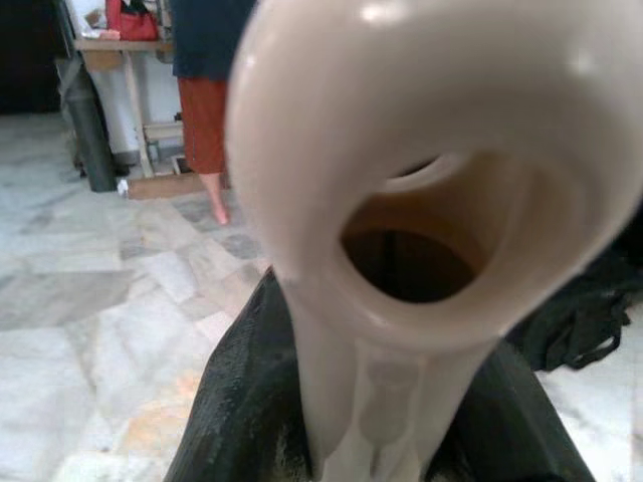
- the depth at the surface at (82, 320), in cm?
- 116.6 centimetres
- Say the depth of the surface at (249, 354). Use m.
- 0.060 metres
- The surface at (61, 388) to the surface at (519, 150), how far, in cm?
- 117.8 centimetres
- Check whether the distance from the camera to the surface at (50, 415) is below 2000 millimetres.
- Yes
